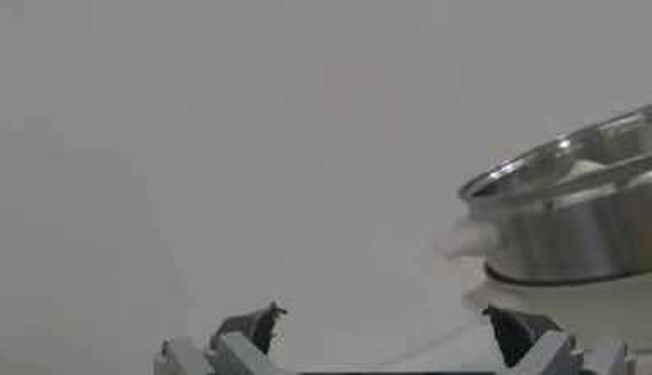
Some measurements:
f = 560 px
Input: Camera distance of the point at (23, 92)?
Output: 686mm, roughly.
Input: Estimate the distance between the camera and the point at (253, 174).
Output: Somewhere near 717mm.
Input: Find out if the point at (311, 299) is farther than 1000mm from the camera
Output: no
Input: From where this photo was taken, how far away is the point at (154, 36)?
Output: The point at (154, 36) sits about 696mm away.
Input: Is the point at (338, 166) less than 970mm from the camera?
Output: yes
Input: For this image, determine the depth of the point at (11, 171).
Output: The camera is 691mm from the point at (11, 171).
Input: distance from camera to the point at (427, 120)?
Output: Roughly 737mm.
